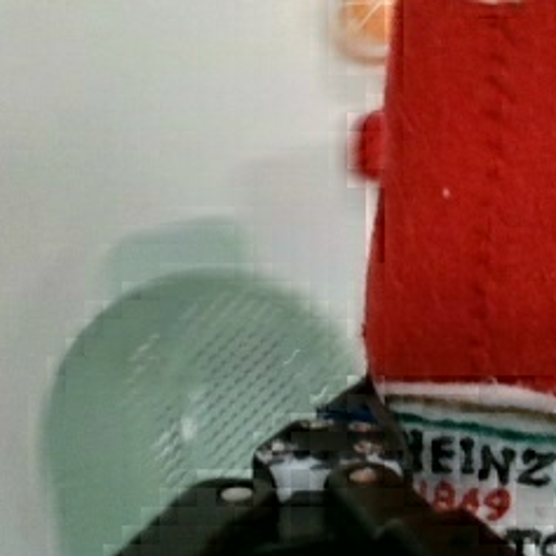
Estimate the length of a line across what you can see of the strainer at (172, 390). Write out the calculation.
Physical size ≈ 17.6 cm
Opposite edges: (47, 468), (308, 307)
Size in pixels = √((308 − 47)² + (468 − 307)²) = 307 px
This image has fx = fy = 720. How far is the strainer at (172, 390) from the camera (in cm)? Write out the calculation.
Depth = focal length × physical size / size in pixels = 720 × 17.6 / 307 = 41.3 cm
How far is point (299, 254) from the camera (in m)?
0.42
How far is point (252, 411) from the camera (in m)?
0.41
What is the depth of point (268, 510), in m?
0.10
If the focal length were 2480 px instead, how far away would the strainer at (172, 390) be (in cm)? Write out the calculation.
Depth = focal length × physical size / size in pixels = 2480 × 17.6 / 307 = 142.2 cm
